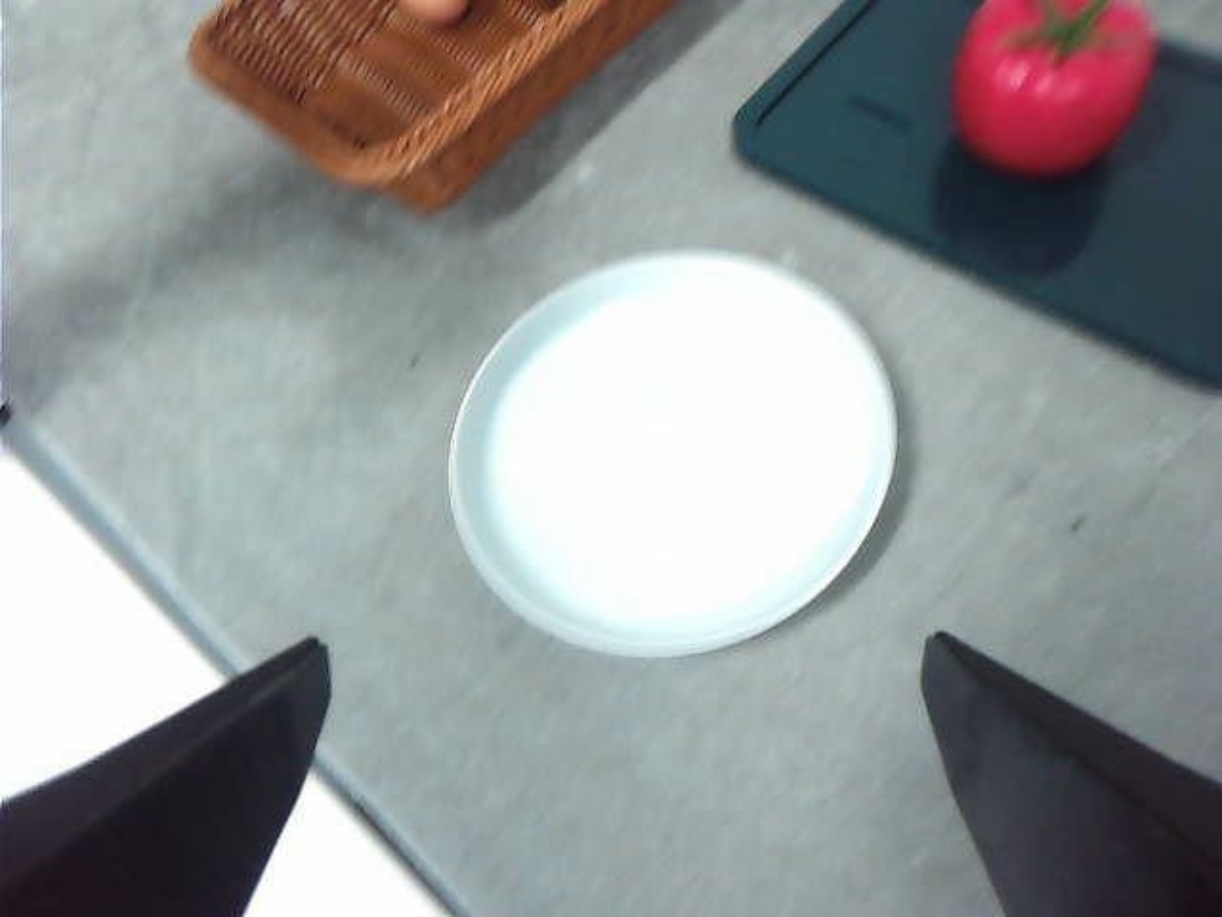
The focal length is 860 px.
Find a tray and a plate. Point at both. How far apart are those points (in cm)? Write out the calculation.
Tray: pixel (1127, 230), depth ~ 37.3 cm
Plate: pixel (671, 451), depth ~ 37.1 cm
Gap in the image plane ~ 21.8 cm
Depth gap = 37.3 - 37.1 = 0.2 cm
Straight-line distance = sqrt(gap in the image plane**2 + depth gap**2) = sqrt(21.8**2 + 0.2**2) = 21.8 cm
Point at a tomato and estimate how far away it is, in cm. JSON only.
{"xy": [1053, 83], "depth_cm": 34.3}
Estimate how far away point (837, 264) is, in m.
0.400
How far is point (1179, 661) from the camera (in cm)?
30.0
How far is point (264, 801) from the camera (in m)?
0.105
